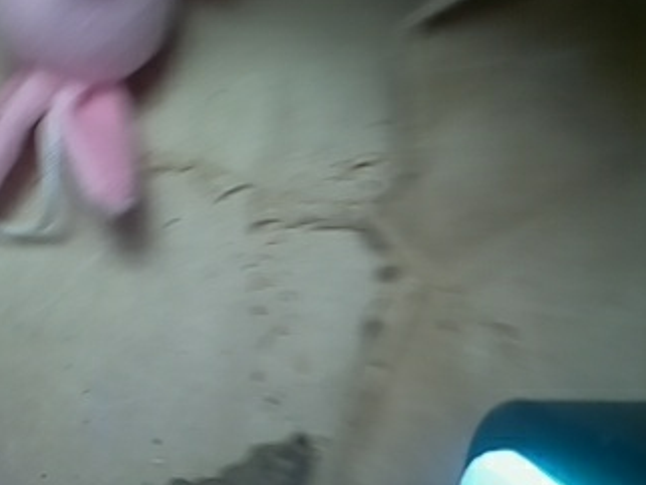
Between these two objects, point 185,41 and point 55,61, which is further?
point 185,41

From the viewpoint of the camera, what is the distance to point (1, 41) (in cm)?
11.4

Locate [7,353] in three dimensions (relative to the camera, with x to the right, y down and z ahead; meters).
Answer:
(-0.061, 0.022, 0.121)

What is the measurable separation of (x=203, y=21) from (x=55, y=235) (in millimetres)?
56

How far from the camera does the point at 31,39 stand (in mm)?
111

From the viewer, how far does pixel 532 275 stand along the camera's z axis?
0.139 meters

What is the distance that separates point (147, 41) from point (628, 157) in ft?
0.317

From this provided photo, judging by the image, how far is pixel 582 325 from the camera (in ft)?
0.454

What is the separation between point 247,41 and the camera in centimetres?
14.1

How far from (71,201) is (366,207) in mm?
59

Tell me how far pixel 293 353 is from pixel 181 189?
0.040 metres

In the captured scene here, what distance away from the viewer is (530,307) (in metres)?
0.138

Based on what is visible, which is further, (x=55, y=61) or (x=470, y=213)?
(x=470, y=213)

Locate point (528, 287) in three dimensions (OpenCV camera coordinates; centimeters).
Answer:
(4.0, 0.9, 13.8)

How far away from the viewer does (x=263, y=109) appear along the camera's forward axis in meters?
0.139

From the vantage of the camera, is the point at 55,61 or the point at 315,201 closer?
the point at 55,61

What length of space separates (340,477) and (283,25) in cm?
9.2

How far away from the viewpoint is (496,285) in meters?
0.137

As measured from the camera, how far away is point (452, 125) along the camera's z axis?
0.135 m

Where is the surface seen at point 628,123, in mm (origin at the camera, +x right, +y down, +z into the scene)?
(60, -23, 142)

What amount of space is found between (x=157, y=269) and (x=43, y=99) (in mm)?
40
